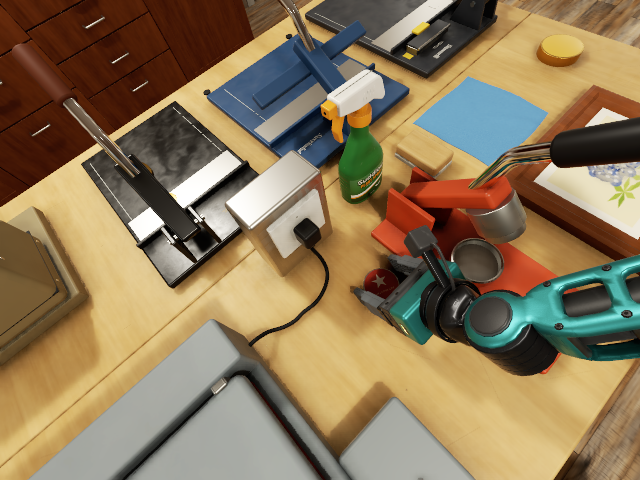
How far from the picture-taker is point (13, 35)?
1.41 metres

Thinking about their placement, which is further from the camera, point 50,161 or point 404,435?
point 50,161

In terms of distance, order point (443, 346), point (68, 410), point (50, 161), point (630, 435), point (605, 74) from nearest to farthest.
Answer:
point (443, 346) < point (68, 410) < point (605, 74) < point (630, 435) < point (50, 161)

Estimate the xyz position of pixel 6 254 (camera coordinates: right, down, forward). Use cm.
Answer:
(-45.4, 2.1, 46.4)

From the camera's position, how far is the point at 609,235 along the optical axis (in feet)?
1.54

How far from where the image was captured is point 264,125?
0.67 metres

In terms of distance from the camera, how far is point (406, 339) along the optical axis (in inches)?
18.17

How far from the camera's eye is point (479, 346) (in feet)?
0.92

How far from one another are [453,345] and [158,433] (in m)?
0.38

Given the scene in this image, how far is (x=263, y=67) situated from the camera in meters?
0.76

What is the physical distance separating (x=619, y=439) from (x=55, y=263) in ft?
5.53

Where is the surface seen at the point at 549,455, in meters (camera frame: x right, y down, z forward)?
(0.273, 0.256, 0.381)

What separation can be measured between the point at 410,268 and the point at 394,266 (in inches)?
1.78

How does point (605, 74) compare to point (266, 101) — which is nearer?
point (266, 101)

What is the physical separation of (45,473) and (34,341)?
289 mm

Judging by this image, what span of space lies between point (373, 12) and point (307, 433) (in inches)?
36.06

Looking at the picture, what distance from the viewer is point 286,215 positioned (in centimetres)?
40.3

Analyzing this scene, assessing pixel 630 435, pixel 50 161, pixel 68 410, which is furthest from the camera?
pixel 50 161

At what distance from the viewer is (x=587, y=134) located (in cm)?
23.5

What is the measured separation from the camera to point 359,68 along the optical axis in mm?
713

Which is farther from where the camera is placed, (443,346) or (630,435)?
(630,435)

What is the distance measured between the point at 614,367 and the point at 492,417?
172 mm

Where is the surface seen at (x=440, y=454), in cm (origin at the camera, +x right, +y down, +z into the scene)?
(13.4, 23.8, 35.5)
